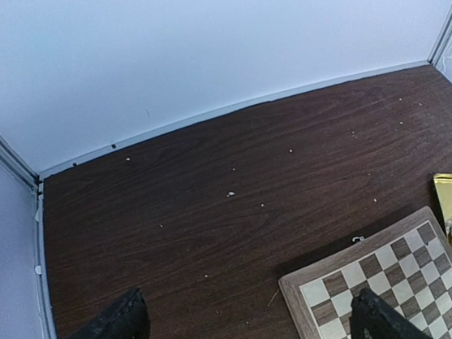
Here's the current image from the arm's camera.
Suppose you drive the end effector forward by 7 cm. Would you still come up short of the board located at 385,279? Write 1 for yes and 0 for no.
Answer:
1
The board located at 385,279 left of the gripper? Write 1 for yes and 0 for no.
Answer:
0
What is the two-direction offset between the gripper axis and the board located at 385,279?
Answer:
19.8 cm to the right and 20.4 cm down
